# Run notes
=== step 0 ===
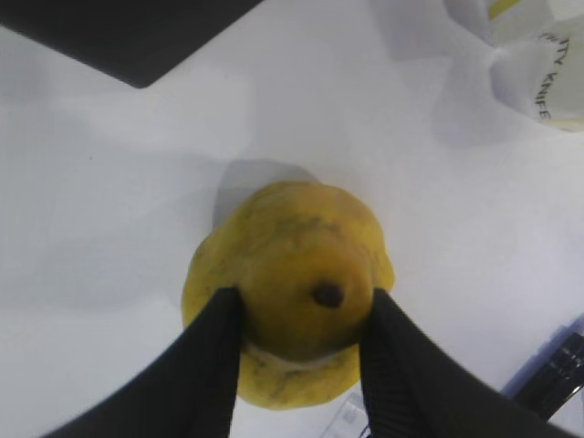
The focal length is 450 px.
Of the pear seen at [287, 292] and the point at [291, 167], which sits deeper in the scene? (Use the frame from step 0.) The point at [291, 167].
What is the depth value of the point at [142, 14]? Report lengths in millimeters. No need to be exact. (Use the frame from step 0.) Roughly 116 mm.
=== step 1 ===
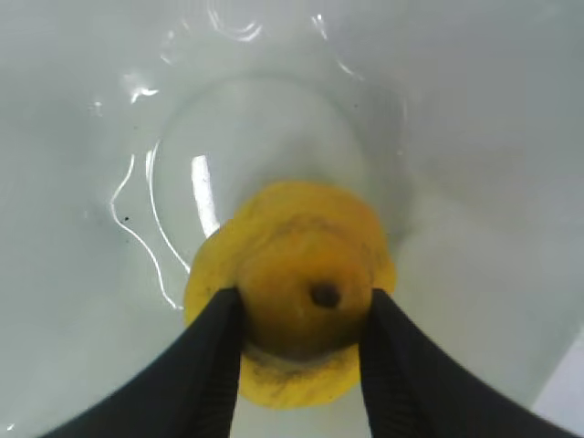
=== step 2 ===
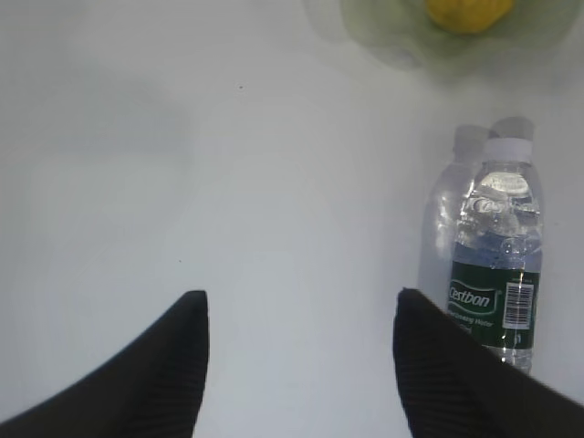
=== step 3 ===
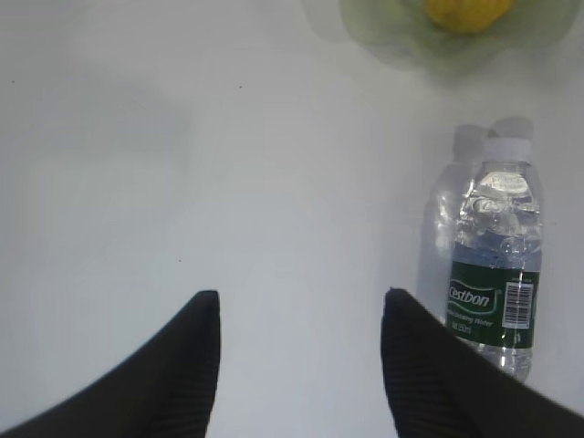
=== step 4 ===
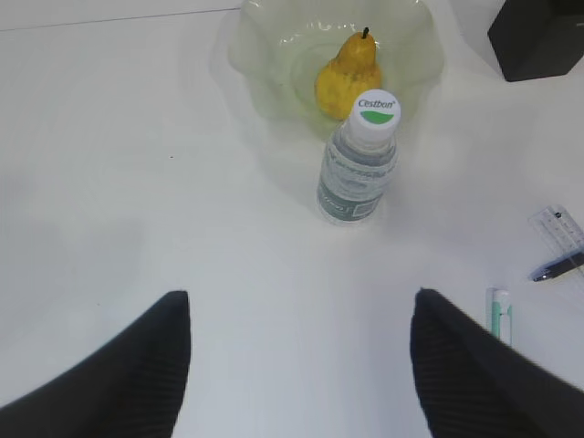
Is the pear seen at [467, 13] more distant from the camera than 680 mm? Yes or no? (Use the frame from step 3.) No.
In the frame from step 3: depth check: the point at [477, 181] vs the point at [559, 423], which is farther The point at [477, 181].
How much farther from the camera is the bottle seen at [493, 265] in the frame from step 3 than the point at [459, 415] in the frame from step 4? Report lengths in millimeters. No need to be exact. 225 mm.
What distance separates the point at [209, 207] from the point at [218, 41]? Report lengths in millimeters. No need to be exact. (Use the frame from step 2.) Roughly 147 mm.
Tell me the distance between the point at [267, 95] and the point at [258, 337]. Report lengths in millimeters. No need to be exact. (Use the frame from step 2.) Roughly 211 mm.
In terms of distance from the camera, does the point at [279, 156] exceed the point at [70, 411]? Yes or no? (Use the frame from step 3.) Yes.
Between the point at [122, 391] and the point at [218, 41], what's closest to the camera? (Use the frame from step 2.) The point at [122, 391].
